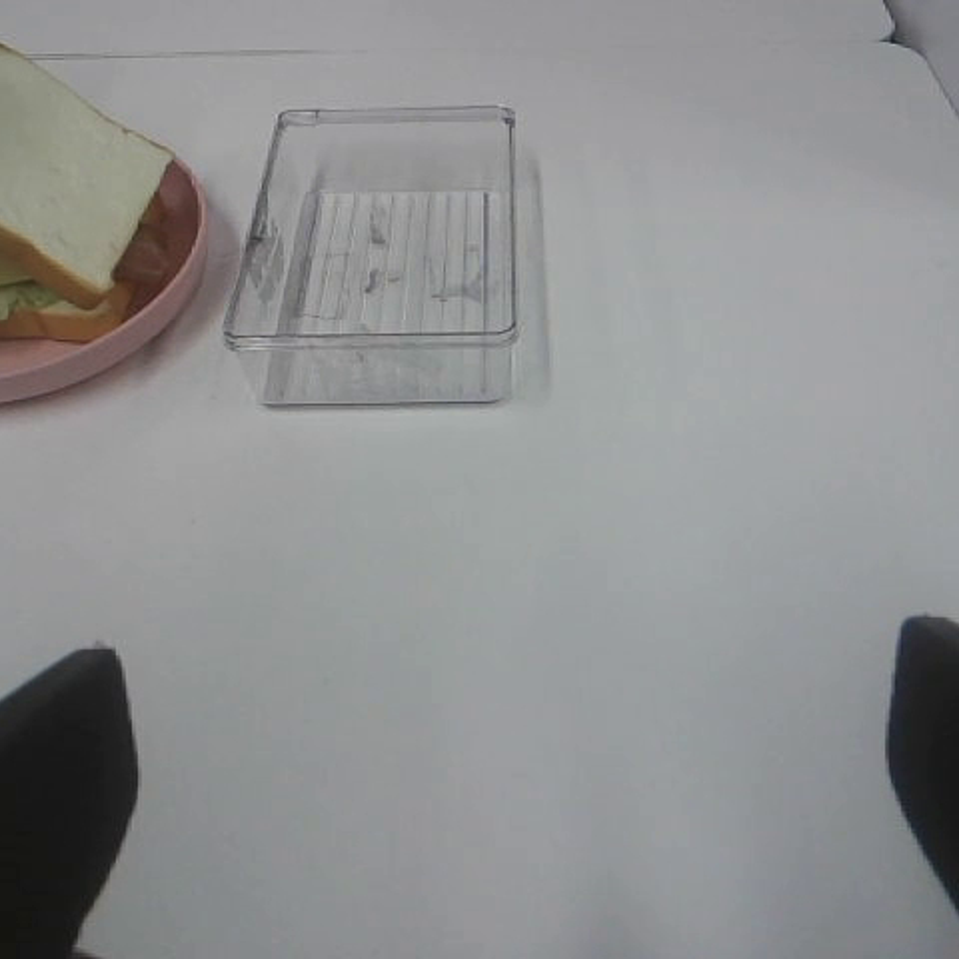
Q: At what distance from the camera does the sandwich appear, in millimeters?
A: approx. 453 mm
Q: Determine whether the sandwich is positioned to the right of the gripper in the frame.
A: no
